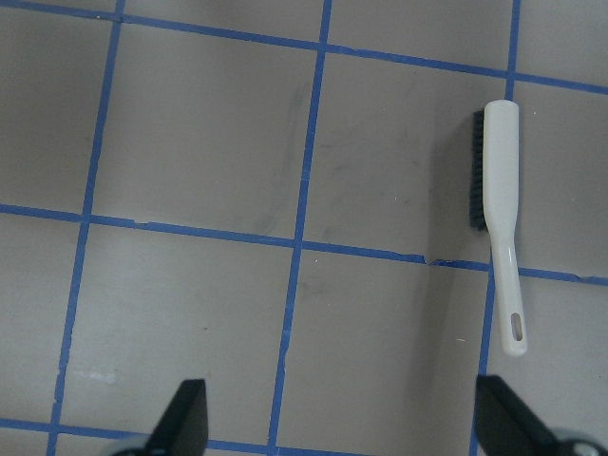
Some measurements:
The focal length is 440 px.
The straight-line distance between the surface at 168,304 and the surface at 197,231 is 90mm.
The surface at 168,304 sits 506mm from the camera.
The z-distance from the camera to the surface at 156,408 is 500mm.
The z-distance from the camera to the surface at 197,231 is 512mm.
The surface at 443,413 appears at a camera distance of 521mm.
The surface at 268,433 and the surface at 317,203 are 273mm apart.
The camera's distance to the surface at 317,203 comes out to 523mm.
